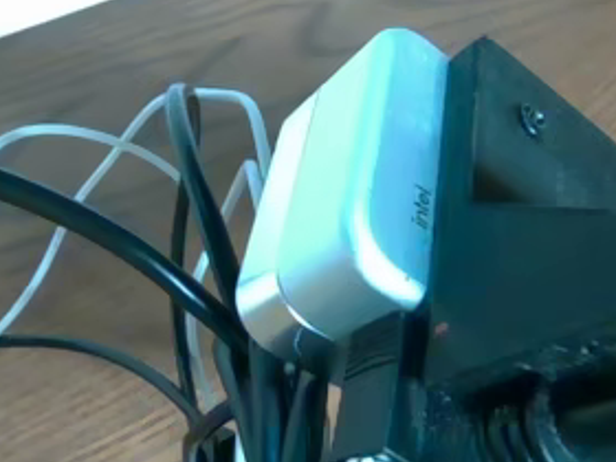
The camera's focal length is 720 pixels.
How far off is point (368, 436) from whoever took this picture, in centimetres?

About 7.1 cm.

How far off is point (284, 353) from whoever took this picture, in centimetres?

About 8.4 cm.

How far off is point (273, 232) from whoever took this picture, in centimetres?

About 8.7 cm.

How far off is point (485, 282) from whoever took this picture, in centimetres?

About 7.0 cm.

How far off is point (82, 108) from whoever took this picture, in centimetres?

About 44.6 cm.

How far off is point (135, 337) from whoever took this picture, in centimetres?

About 39.0 cm.

